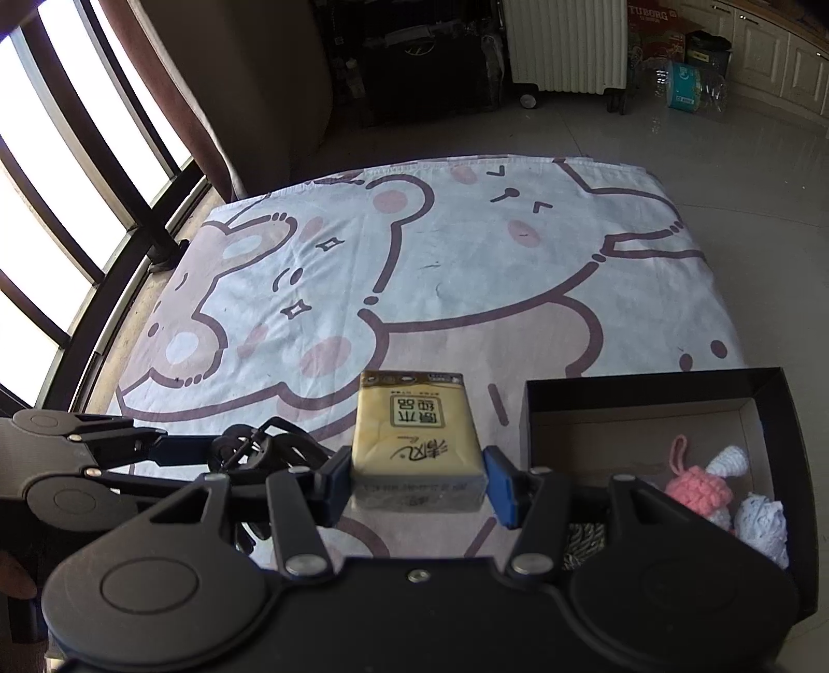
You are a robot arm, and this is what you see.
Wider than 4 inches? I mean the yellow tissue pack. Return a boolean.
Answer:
false
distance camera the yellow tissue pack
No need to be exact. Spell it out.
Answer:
five inches
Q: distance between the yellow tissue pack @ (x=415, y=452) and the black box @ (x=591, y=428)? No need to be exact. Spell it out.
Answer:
seven inches
